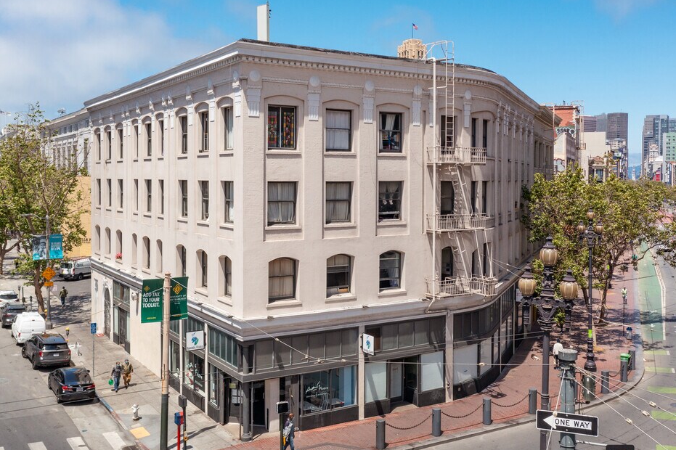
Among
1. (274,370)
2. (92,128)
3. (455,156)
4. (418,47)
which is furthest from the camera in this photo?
(92,128)

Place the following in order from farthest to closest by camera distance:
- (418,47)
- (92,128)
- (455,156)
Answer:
(92,128) > (418,47) > (455,156)

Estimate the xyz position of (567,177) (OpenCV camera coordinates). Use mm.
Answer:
(15119, -3132, 42182)

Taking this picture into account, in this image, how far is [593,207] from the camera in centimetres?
3938

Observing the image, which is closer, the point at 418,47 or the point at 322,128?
the point at 322,128

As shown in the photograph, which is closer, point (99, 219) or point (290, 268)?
point (290, 268)

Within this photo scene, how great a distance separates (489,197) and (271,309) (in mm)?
13598

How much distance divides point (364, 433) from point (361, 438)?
51 cm

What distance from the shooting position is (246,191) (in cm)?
2434

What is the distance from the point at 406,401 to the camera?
93.5 feet

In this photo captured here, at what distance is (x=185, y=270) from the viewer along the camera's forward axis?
3044 cm

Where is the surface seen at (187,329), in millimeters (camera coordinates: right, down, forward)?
(-7072, 4937, 29903)

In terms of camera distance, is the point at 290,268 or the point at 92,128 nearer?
the point at 290,268

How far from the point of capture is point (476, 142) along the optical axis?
31026 mm

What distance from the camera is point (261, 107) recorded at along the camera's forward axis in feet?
80.2

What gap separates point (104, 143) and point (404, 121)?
2303cm

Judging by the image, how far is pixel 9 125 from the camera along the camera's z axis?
1805 inches

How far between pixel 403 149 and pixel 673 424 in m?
16.2

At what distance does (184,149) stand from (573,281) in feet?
62.5

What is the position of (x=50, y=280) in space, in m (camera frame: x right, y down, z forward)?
(-20.49, 3.96, 45.28)

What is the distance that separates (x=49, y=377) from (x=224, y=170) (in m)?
14.5

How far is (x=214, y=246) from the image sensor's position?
87.7ft

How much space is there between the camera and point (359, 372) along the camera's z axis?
26.6m
